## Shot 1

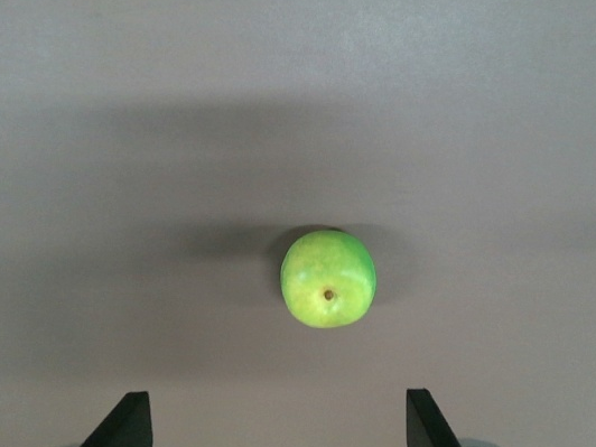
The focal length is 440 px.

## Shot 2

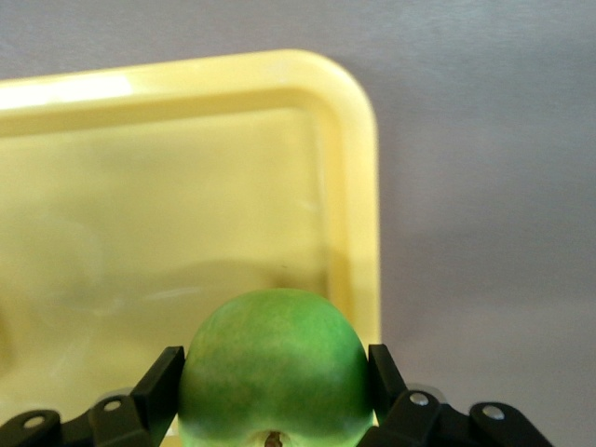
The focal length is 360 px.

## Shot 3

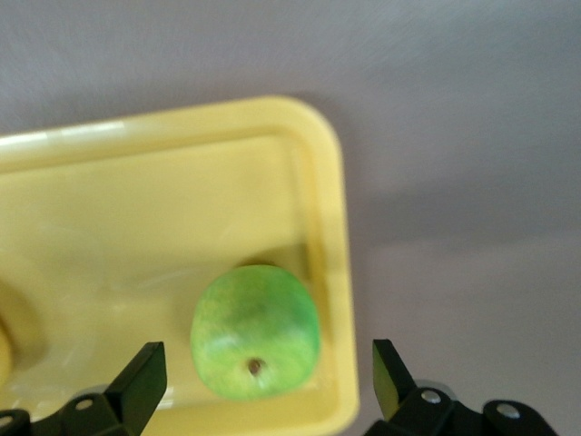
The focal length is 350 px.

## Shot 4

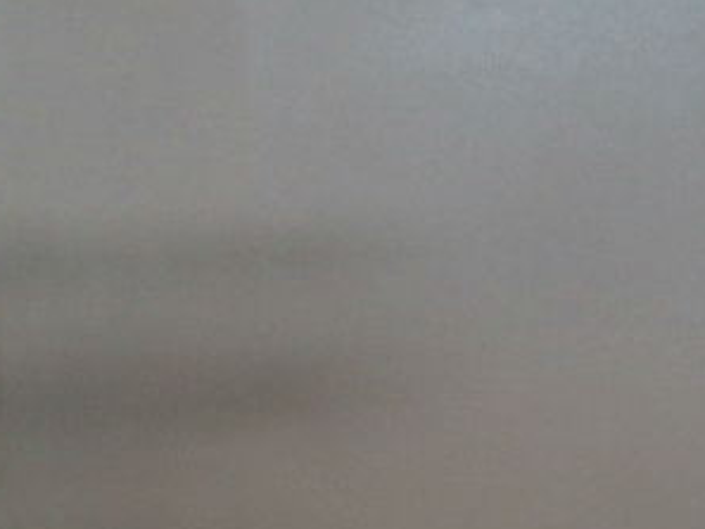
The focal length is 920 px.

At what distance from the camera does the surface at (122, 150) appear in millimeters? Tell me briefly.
Looks like 640 millimeters.
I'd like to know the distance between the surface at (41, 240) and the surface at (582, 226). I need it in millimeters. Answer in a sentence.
I'd say 378 millimeters.
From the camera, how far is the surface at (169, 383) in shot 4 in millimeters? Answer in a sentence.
The depth is 669 millimeters.
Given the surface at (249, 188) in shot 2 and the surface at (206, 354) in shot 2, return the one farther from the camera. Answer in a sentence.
The surface at (249, 188) in shot 2 lies farther out.
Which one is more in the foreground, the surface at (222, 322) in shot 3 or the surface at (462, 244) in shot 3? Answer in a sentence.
The surface at (222, 322) in shot 3 is nearer the lens.
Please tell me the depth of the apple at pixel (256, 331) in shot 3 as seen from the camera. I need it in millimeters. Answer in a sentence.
Its depth is about 196 millimeters.
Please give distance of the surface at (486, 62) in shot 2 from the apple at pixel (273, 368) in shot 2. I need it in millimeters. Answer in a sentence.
That's roughly 169 millimeters.
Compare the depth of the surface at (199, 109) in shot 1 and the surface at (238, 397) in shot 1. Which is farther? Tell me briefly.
Probably the surface at (238, 397) in shot 1.
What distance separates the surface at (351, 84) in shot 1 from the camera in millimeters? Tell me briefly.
354 millimeters.
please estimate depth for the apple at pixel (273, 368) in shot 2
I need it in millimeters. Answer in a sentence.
Its depth is about 129 millimeters.
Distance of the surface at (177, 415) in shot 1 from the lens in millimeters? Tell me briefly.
About 479 millimeters from the camera.
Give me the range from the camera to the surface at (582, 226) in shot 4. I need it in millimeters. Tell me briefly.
Depth: 631 millimeters.
